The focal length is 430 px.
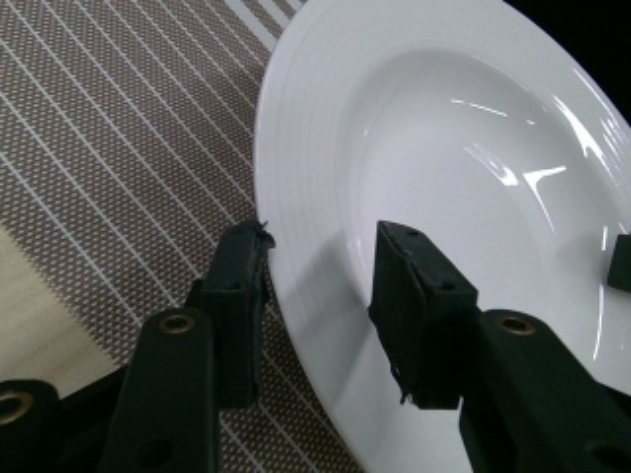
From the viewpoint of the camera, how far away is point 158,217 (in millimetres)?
147

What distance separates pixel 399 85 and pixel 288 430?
139 mm

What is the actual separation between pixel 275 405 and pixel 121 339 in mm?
53

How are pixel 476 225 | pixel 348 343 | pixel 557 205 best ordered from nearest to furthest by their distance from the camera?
pixel 348 343, pixel 476 225, pixel 557 205

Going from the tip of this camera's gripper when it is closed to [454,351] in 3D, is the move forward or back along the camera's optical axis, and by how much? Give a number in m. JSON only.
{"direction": "back", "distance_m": 0.037}

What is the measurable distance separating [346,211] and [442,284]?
0.066 meters

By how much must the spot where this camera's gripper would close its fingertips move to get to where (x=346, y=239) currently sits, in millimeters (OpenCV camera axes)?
(7, -7, 10)

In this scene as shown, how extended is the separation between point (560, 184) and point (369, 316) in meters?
0.156

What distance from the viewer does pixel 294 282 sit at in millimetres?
98

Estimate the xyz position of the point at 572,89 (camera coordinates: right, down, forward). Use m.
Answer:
(0.123, -0.070, 0.213)

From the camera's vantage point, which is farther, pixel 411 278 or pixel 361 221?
pixel 361 221

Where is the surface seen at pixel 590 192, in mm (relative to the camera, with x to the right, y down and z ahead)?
(131, -21, 213)

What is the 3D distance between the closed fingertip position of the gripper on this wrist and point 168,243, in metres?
0.061

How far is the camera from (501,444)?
0.067m

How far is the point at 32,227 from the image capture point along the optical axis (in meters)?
0.124

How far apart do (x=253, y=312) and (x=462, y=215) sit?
138 mm

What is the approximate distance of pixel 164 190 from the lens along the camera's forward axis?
15.4 centimetres

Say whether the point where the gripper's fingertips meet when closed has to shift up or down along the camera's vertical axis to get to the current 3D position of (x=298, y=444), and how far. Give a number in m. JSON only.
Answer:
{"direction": "down", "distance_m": 0.060}

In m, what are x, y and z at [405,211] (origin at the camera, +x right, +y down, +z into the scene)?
(0.036, -0.010, 0.175)

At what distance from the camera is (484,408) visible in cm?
7.1

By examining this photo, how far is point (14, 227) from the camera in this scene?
0.399 feet

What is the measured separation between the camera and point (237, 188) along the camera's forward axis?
17.1cm

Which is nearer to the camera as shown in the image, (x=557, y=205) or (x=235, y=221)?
(x=235, y=221)

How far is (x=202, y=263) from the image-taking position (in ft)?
0.487

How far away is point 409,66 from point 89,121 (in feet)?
0.417

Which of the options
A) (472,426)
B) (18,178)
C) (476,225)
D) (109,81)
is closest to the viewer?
(472,426)

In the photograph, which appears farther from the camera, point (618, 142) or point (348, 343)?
point (618, 142)
